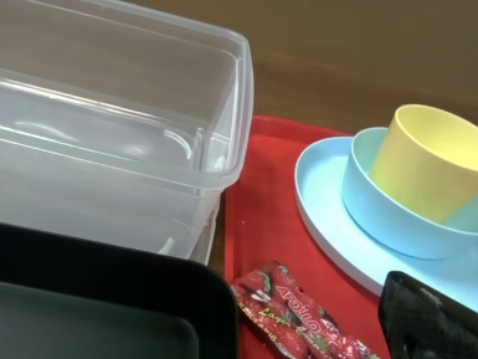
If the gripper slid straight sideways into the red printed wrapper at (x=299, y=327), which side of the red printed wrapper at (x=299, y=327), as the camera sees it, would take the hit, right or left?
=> Left
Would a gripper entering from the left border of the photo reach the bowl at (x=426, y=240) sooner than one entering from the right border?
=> No
